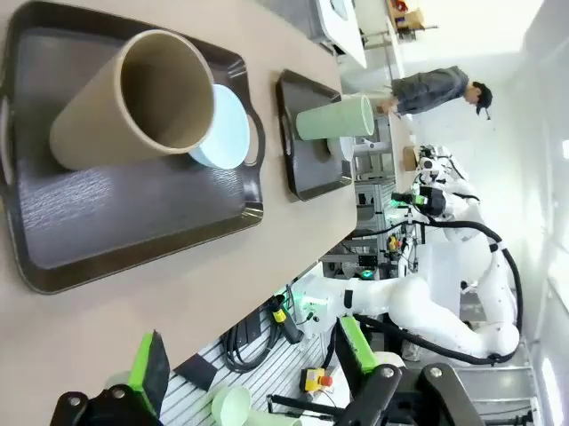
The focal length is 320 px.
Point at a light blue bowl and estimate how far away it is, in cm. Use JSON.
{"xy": [224, 148], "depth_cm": 40.3}
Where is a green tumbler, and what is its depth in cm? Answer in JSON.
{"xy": [348, 117], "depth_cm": 62.5}
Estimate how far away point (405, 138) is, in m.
2.610
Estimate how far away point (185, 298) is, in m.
0.414
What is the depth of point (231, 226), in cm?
47.5
